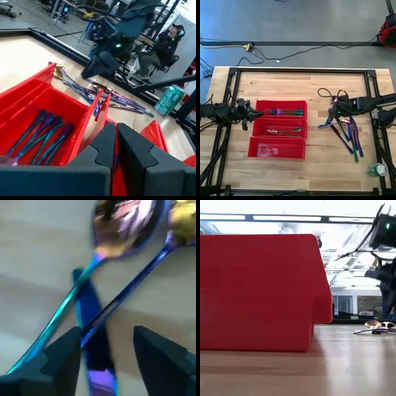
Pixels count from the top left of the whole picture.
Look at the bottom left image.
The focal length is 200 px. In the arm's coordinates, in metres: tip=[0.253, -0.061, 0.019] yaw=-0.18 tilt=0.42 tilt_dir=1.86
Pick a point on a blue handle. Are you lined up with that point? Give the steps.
Blue handle: at (94, 328)
Spot straight below the gripper: (114, 329)
Error right in the image ≈ -0.014 m
Error up in the image ≈ 0.000 m
Image right, in the arm's axes = (cos(yaw), sin(yaw)) = (cos(-0.18), sin(-0.18)) = (0.984, -0.179)
Image up, in the arm's axes = (-sin(yaw), cos(yaw)) = (0.179, 0.984)
Move = error right × image right + error up × image up = -0.014 × (0.984, -0.179) + 0.000 × (0.179, 0.984) = (-0.014, 0.003) m
Target = tip + move = (0.253, -0.061) + (-0.014, 0.003) = (0.239, -0.058) m
Length of the move = √((-0.014)² + 0.003²) = 0.014 m
Lined up (within 0.02 m)? 0.014 < 0.02, so yes
